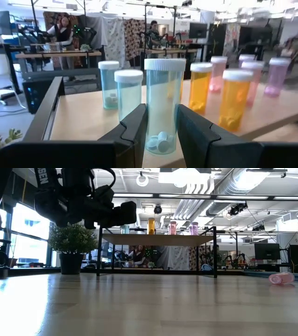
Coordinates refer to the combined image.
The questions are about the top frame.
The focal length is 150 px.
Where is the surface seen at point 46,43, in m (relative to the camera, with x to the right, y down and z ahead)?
(-1.659, -0.668, 2.400)

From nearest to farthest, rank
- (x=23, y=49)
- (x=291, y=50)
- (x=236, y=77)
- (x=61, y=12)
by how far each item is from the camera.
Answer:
(x=236, y=77) → (x=23, y=49) → (x=61, y=12) → (x=291, y=50)

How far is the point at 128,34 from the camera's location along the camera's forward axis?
14.727 feet

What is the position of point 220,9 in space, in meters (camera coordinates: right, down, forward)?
(2.263, -2.425, 4.796)

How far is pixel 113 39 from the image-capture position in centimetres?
436.6

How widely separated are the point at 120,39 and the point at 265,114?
15.082ft

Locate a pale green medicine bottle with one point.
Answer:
(162,105)

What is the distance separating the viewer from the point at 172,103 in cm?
9.4

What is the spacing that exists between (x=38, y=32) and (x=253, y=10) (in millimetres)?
5760

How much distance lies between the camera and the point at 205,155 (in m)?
0.06

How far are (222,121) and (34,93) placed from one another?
2.48 metres

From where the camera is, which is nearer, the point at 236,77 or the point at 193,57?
the point at 236,77

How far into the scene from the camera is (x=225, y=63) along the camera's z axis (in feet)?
0.88

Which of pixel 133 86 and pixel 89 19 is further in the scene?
pixel 89 19

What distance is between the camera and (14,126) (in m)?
1.84

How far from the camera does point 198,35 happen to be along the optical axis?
3.81m

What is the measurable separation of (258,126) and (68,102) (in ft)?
0.83

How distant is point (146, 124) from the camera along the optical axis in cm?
9.4
